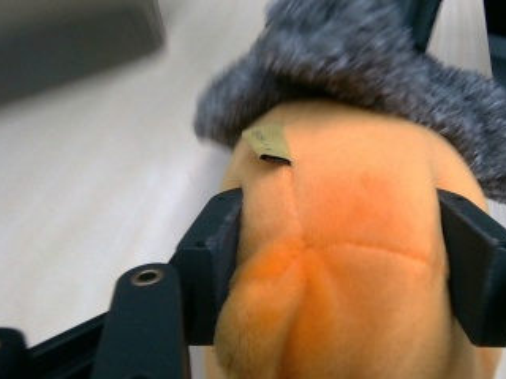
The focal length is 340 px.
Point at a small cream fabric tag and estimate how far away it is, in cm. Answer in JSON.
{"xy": [264, 136], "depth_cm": 10.2}
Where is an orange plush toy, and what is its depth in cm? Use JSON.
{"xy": [359, 127], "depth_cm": 10.1}
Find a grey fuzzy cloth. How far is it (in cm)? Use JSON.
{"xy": [331, 51], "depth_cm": 9.5}
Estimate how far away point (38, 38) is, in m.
0.241
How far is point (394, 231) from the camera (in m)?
0.080
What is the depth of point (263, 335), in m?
0.072
